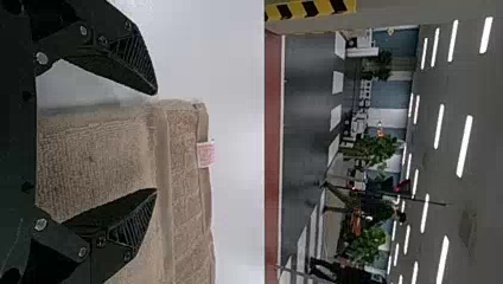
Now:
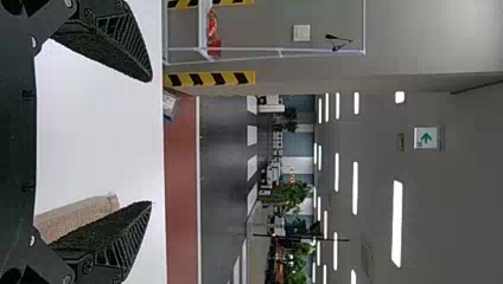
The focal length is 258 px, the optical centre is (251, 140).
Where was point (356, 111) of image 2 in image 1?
[482, 49]
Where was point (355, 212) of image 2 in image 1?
[459, 174]
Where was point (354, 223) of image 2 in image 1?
[456, 186]
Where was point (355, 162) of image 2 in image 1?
[469, 116]
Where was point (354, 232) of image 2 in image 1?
[454, 196]
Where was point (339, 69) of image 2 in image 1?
out of view
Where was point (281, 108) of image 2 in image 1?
[374, 51]
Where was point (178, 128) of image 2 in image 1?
hidden
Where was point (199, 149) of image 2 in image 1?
[284, 94]
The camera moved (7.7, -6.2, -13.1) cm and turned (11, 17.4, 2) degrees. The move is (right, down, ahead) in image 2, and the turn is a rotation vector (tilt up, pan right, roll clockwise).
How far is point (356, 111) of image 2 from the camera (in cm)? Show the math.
In image 1: (482, 49)
Lens distortion: small
Without the rotation = (482, 49) rotated by (-11, -17.4, -2) degrees = (360, 108)
Shift in x = 360 - 356 = 4 px, too small to triangulate
Depth: about 611.0 cm
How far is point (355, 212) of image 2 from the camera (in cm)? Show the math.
In image 1: (459, 174)
Lens distortion: small
Without the rotation = (459, 174) rotated by (-11, -17.4, -2) degrees = (359, 211)
Shift in x = 359 - 355 = 4 px, too small to triangulate
Depth: about 601.5 cm
